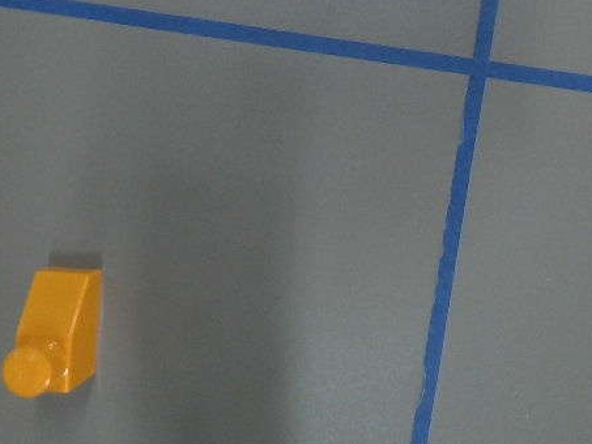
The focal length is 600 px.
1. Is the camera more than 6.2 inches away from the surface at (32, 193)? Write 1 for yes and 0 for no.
1
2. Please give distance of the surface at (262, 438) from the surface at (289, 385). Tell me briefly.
Looks like 1.4 inches.
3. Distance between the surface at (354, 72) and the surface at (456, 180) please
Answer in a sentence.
I get 3.5 inches.
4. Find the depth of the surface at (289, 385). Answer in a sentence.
The depth is 14.5 inches.
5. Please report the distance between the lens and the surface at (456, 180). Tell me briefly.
About 14.0 inches from the camera.
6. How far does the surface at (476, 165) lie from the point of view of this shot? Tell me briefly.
13.9 inches from the camera.
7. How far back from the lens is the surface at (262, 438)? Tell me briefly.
Estimated at 14.7 inches.
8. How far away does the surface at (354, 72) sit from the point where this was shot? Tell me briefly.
Somewhere near 14.0 inches.
